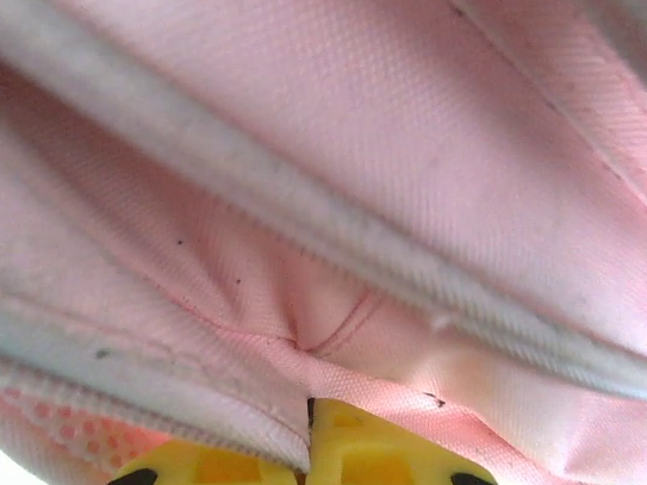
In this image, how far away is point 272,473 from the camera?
2.49 inches

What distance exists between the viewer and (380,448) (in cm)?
7.2

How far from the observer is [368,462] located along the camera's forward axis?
72 millimetres

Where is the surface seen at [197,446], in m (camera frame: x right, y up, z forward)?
(-0.019, -0.031, 0.069)

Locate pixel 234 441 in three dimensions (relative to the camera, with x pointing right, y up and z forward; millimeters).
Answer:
(-14, -30, 70)

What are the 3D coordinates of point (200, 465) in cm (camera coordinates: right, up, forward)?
(-1.8, -3.2, 6.6)

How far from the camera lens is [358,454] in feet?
0.23

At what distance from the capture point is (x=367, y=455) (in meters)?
0.07

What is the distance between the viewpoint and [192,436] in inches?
2.70

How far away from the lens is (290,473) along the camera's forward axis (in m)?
0.06

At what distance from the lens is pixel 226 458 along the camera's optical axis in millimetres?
70

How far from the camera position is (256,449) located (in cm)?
6.8
